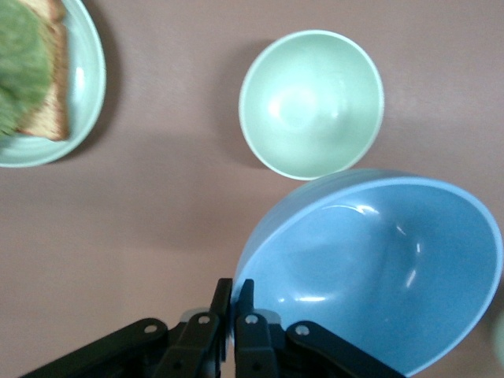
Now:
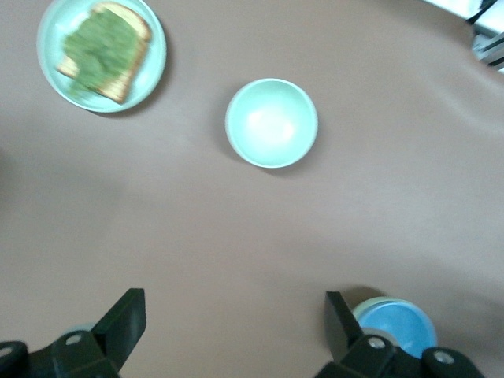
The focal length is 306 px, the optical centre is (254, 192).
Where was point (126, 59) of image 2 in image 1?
[41, 68]
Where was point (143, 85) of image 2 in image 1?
[87, 98]
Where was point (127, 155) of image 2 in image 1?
[109, 208]
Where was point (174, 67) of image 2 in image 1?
[124, 51]
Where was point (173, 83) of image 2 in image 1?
[133, 79]
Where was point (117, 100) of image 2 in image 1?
[56, 138]
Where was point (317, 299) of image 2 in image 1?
hidden
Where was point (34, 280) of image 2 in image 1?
out of view
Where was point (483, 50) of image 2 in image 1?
out of view
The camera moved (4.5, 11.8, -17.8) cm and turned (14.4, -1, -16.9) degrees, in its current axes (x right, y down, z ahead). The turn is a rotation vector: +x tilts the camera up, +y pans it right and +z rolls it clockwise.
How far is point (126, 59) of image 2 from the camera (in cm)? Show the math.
Same point in image 1: (41, 68)
Lens distortion: small
Corrected for the turn = (41, 68) rotated by (-14.4, 1, 16.9) degrees = (97, 102)
Shift in y = 102 − 59 = 43 px
Pixels from centre = 102 − 192 = -90 px
Depth = (focal length × move down − pixels from centre × move ahead) ÷ shift = (306 × 11.8 − (-90) × (-17.8)) ÷ 43 = (3610.8 − 1602) ÷ 43 = 2008.8 ÷ 43 = 46.7 cm
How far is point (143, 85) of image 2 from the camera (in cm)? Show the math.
Same point in image 1: (87, 98)
Lens distortion: small
Corrected for the turn = (87, 98) rotated by (-14.4, 1, 16.9) degrees = (125, 137)
Shift in y = 137 − 85 = 52 px
Pixels from centre = 137 − 192 = -55 px
Depth = (focal length × move down − pixels from centre × move ahead) ÷ shift = (306 × 11.8 − (-55) × (-17.8)) ÷ 52 = (3610.8 − 979) ÷ 52 = 2631.8 ÷ 52 = 50.6 cm
